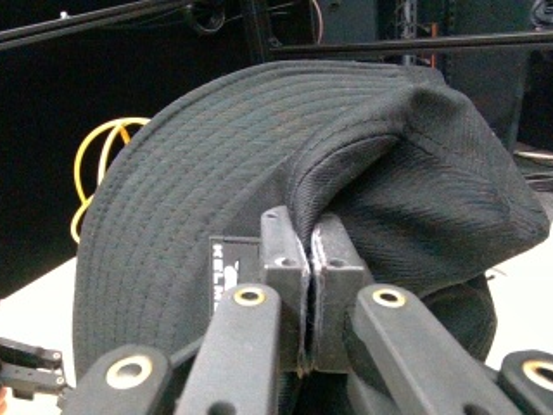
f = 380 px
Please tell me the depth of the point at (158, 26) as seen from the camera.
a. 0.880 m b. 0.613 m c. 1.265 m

c

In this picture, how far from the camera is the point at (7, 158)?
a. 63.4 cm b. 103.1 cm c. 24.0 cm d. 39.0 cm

b

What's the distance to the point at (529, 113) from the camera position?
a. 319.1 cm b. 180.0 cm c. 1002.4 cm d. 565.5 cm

b

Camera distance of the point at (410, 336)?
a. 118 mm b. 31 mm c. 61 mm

c

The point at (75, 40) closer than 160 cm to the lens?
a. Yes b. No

a

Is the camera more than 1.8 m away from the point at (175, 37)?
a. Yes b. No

b

